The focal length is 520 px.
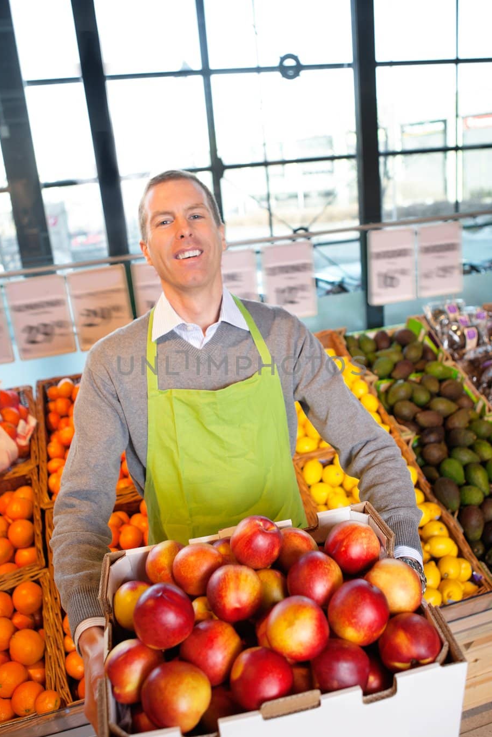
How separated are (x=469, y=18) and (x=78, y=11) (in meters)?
4.52

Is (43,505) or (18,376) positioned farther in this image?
(18,376)

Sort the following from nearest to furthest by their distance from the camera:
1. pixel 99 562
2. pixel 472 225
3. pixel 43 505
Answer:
1. pixel 99 562
2. pixel 43 505
3. pixel 472 225

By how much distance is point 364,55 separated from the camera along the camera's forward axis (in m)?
4.07

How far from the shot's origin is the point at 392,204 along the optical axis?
7.58 metres

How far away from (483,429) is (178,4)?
4.31 meters

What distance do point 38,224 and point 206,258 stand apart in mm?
2793

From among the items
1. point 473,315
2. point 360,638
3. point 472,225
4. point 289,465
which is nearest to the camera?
point 360,638

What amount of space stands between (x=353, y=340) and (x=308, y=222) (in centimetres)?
405

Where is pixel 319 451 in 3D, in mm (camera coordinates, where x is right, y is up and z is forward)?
(362, -406, 2580)

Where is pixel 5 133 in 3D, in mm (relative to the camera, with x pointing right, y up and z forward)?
(-1626, 1590, 3492)

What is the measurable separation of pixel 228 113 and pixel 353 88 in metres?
1.30

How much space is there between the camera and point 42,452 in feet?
8.18

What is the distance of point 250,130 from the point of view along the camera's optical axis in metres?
5.30

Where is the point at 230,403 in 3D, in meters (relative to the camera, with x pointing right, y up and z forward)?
(-0.05, -0.10, 1.54)

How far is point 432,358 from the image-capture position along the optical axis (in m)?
3.27

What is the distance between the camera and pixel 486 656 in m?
2.11

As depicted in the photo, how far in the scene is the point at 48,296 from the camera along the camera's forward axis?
251 cm

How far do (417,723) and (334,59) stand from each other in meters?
5.69

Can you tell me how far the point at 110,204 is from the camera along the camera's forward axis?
389cm

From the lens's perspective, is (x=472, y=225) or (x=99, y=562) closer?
(x=99, y=562)

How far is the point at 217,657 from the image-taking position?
810 mm

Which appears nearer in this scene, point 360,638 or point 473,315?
point 360,638
